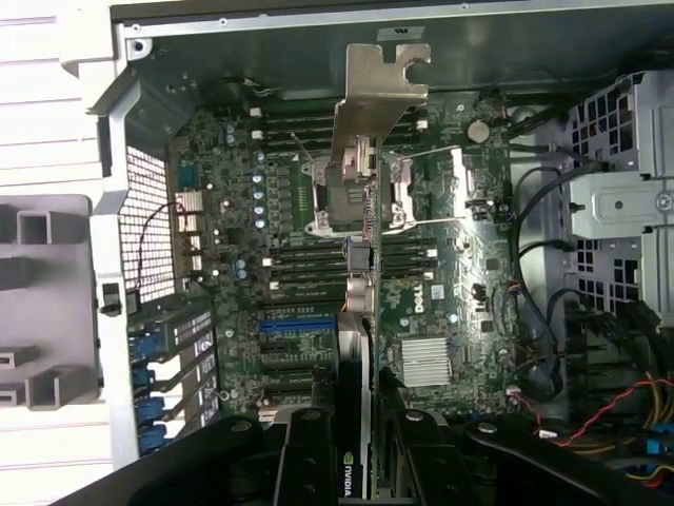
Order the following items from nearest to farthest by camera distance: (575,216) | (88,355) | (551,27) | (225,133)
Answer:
(551,27)
(575,216)
(225,133)
(88,355)

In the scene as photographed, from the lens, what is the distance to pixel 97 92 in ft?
0.783

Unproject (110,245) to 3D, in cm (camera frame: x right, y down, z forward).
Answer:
(-13.1, -0.7, 23.8)

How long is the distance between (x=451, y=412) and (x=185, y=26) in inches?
14.72

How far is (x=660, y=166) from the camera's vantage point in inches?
11.97

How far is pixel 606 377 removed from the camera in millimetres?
315

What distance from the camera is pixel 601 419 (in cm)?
31.0

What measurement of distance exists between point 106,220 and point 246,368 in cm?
20.5

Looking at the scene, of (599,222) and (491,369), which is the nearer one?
(599,222)

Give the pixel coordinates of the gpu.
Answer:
(363, 286)

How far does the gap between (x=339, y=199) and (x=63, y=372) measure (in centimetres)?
30.5

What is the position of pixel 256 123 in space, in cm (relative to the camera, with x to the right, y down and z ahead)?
(-7.2, -12.1, 37.3)

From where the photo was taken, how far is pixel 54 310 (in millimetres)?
406

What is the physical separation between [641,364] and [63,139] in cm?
54.6

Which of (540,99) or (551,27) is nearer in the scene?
(551,27)

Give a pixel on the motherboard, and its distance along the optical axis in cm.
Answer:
[442, 306], 38.7 cm

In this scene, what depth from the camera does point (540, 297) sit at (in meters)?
0.398

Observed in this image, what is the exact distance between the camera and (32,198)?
40.3cm

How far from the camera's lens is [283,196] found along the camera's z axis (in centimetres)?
38.3
